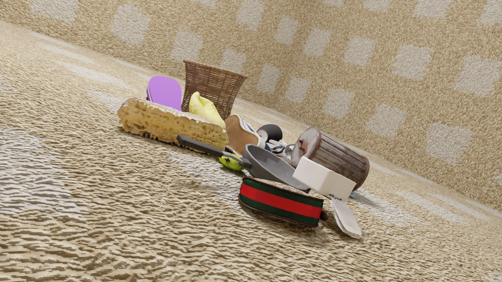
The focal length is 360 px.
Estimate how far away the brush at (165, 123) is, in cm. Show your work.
Edges: (117, 111), (228, 141)
True size parallel to the image plane ≈ 27.8 cm
Size in the image = √((228 - 117)² + (141 - 111)²) = 115 px
Distance from the camera = focal length · true size / size in the image = 360 · 27.8 / 115 = 87.0 cm
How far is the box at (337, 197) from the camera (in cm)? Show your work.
Edges: (297, 164), (361, 234)
True size parallel to the image plane ≈ 19.5 cm
Size in the image = √((361 - 297)² + (234 - 164)²) = 95 px
Distance from the camera = focal length · true size / size in the image = 360 · 19.5 / 95 = 73.9 cm
